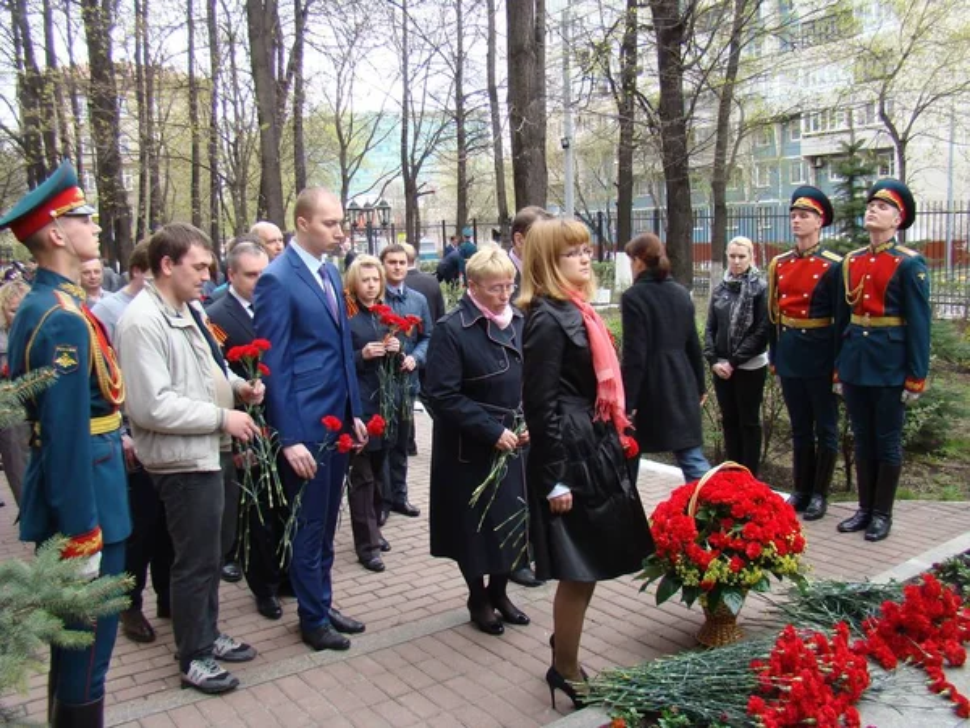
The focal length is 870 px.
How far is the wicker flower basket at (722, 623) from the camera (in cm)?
411.7
